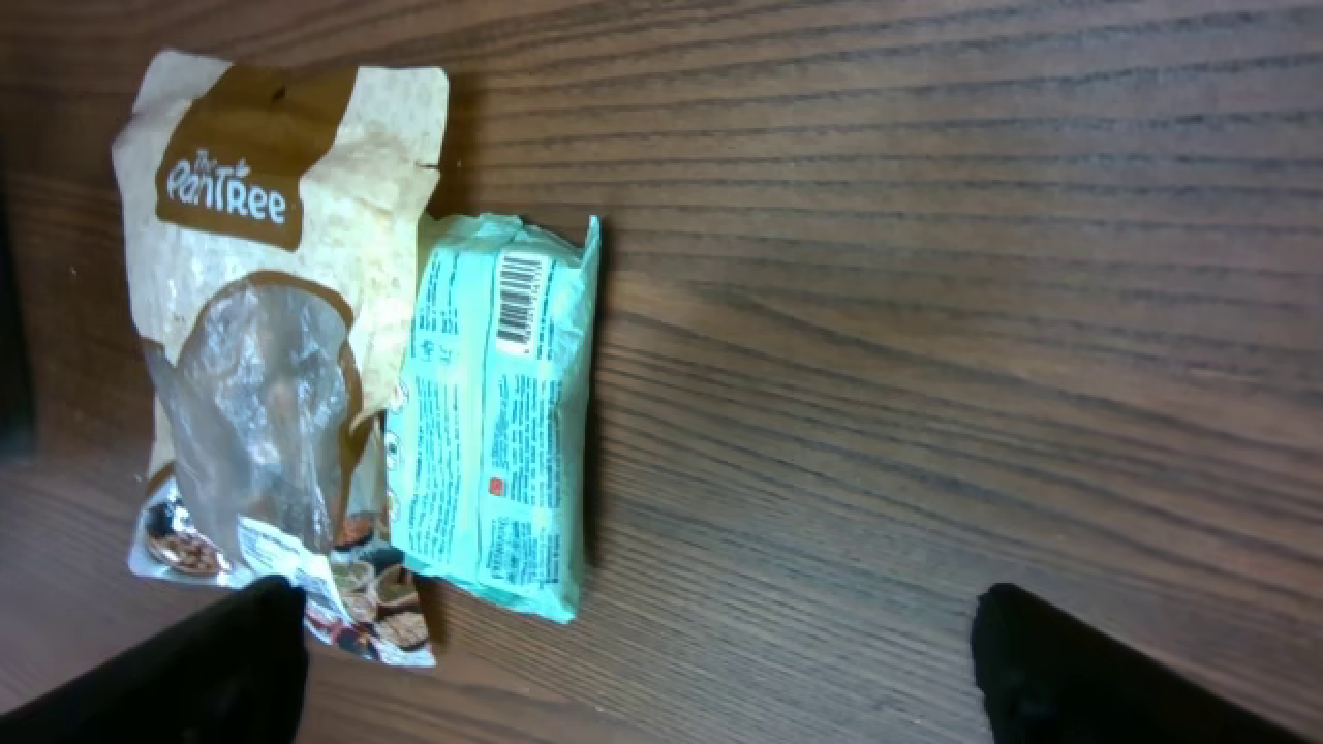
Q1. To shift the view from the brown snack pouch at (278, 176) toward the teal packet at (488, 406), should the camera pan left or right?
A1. right

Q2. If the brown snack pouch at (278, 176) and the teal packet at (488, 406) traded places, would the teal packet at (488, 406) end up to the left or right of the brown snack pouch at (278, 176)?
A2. left

